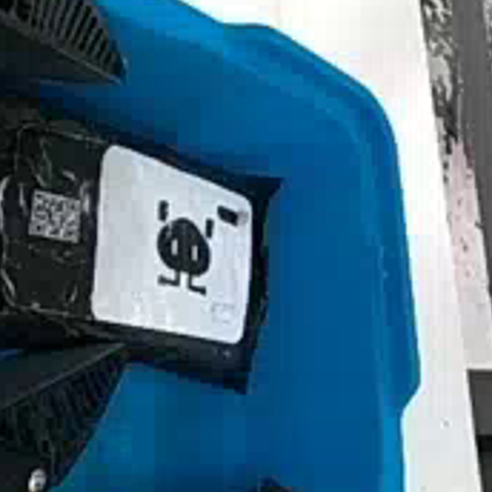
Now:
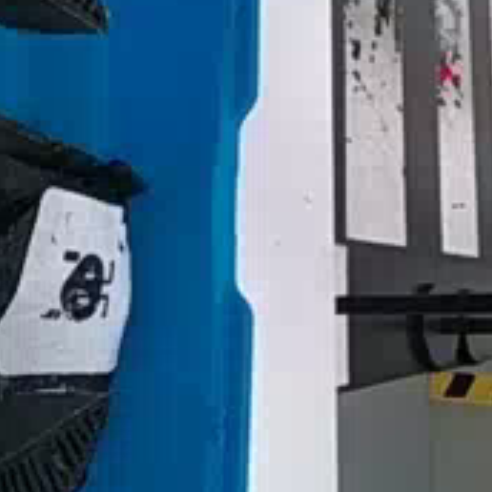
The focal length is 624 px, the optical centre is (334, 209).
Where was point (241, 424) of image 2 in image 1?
out of view
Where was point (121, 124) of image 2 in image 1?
[261, 418]
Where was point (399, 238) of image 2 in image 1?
out of view
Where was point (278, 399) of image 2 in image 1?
out of view
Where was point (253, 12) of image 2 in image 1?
[404, 276]
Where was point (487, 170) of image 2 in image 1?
out of view
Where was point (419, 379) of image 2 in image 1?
out of view
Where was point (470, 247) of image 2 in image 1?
out of view
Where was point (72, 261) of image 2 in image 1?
out of view
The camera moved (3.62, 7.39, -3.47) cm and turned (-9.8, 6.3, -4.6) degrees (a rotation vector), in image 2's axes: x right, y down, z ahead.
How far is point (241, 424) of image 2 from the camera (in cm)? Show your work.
In image 1: out of view, so can't triangulate
Depth ≈ 24.9 cm
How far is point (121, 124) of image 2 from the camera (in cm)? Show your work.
In image 1: (261, 418)
Lens distortion: small
Without the rotation = (261, 418) rotated by (9.8, -6.3, 4.6) degrees = (182, 299)
Parallax in y = 299 - 124 = 175 px
Pixels from centre = 299 - 209 = 90 px
Depth = (focal length × move down - pixels from centre × move ahead) / parallax = (624 × 7.39 - 90 × (-3.47)) / 175 = (4611.36 - (-312.3)) / 175 = 4923.66 / 175 = 28.1 cm
